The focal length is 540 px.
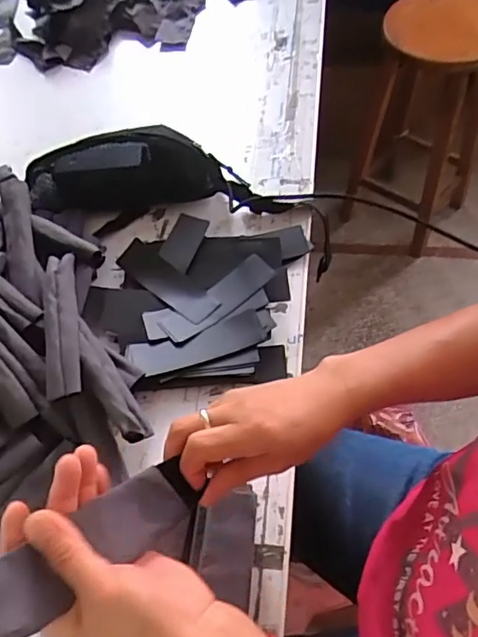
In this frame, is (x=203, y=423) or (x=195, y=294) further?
(x=195, y=294)

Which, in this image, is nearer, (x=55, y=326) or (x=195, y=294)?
(x=55, y=326)

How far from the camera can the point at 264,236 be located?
29.19 inches

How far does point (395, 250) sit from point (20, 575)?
61.86 inches

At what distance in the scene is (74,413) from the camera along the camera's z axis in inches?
22.34

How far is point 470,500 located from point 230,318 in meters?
0.371

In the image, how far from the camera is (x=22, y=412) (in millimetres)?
576

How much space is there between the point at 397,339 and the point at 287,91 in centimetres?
62.7

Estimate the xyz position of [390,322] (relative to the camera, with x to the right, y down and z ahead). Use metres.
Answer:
(0.440, 0.013, 1.561)

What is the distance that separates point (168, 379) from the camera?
61.4cm

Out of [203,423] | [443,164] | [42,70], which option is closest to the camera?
[203,423]

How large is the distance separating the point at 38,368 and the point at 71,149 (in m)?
0.329

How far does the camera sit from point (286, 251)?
28.24 inches

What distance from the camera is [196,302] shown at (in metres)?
0.674

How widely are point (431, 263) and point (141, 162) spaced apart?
3.774 ft

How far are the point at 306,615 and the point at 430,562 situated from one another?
919 millimetres

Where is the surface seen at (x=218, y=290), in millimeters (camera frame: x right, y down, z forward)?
(-25, -35, 679)

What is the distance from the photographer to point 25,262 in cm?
66.8

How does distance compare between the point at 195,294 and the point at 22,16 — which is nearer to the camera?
the point at 195,294

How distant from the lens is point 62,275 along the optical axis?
64.1 centimetres

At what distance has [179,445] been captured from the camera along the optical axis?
1.247 ft

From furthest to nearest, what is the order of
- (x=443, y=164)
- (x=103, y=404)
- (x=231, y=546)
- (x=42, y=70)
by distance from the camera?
(x=443, y=164) → (x=42, y=70) → (x=103, y=404) → (x=231, y=546)

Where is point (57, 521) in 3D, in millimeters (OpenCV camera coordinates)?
(-103, 116, 309)
